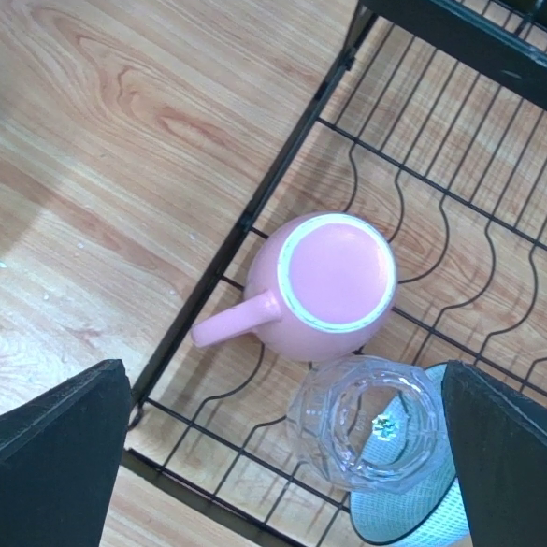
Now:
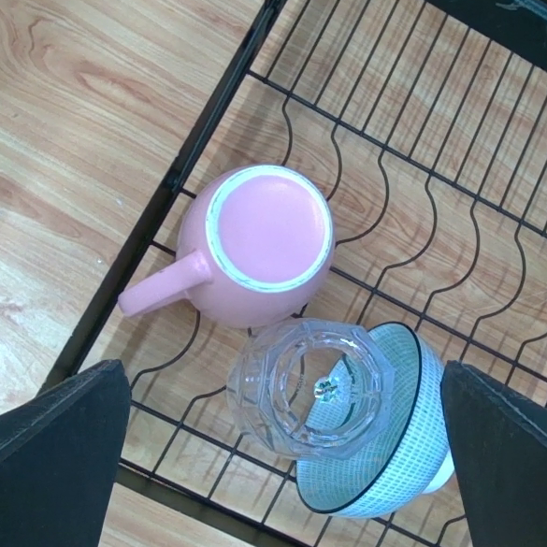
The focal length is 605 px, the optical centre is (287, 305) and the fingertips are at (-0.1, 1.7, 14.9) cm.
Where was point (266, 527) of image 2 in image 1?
out of view
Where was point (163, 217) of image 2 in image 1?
[233, 254]
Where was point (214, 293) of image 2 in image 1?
[281, 329]
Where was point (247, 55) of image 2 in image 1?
[320, 105]
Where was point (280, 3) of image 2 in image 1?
[352, 57]
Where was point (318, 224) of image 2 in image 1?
[382, 270]
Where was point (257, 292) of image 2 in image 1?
[323, 331]
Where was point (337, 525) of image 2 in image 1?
out of view
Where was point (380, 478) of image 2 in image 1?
[433, 514]
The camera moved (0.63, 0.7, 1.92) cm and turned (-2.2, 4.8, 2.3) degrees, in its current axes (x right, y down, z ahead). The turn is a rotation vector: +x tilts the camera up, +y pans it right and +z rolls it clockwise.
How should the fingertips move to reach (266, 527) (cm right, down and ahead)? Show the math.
Match in image 1: out of view, so can't triangulate
Depth ≈ 36.2 cm
Right of the camera = (x - centre x) · depth / focal length = (266 - 287) · 36.2 / 605 = -1.3 cm
Down from the camera = (y - centre y) · depth / focal length = (527 - 305) · 36.2 / 605 = 13.3 cm
Offset = (right, down, depth) - fingertips = (-1.3, 13.3, 36.2) - (-0.1, 1.7, 14.9) = (-1.2, 11.6, 21.3) cm
Would the fingertips close on that exact spot? no
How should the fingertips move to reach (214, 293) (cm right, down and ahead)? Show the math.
Match in image 1: (281, 329)
Lens distortion: small
With the camera's turn undone = (281, 329) rotated by (2.2, -4.8, -2.3) degrees = (231, 307)
Disparity in x = 231 - 214 = 17 px
Pixels from centre = 231 - 287 = -56 px
Depth = (focal length · move right - pixels from centre · move ahead) / disparity = (605 · 0.63 - (-56) · 1.92) / 17 = (381.15 - (-107.52)) / 17 = 488.67 / 17 = 28.7 cm
Right of the camera = (x - centre x) · depth / focal length = (214 - 287) · 28.7 / 605 = -3.5 cm
Down from the camera = (y - centre y) · depth / focal length = (293 - 305) · 28.7 / 605 = -0.6 cm
Offset = (right, down, depth) - fingertips = (-3.5, -0.6, 28.7) - (-0.1, 1.7, 14.9) = (-3.4, -2.3, 13.8) cm
Would the fingertips close on that exact spot? no
